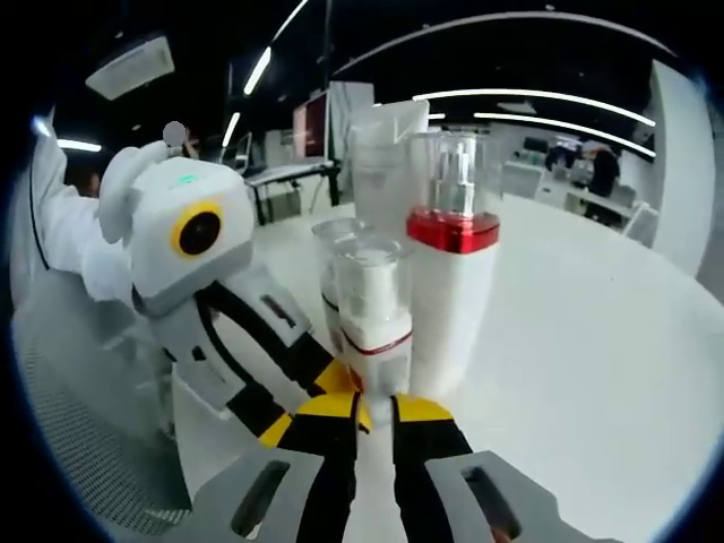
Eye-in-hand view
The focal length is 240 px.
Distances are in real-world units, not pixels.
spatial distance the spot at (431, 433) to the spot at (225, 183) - 13 cm
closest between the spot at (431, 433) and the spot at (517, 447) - The spot at (431, 433)
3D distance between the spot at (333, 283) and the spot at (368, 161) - 8 cm
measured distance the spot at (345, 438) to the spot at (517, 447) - 13 cm
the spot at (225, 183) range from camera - 9 cm
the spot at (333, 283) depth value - 12 cm
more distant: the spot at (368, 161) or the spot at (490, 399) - The spot at (490, 399)
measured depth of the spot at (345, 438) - 7 cm
